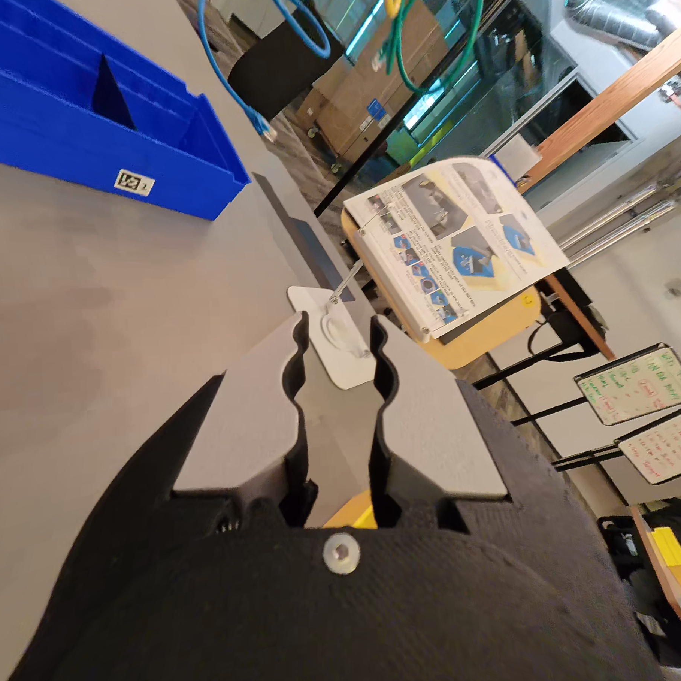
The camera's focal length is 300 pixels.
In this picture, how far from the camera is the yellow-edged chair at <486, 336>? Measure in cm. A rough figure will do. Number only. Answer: 49
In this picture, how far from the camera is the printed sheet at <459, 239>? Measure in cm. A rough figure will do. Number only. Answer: 53
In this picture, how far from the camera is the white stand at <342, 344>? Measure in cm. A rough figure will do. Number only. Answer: 60
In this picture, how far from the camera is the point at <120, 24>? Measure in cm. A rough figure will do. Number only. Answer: 68
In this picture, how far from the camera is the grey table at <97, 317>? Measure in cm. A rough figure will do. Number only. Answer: 31
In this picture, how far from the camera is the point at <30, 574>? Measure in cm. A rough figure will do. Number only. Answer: 20
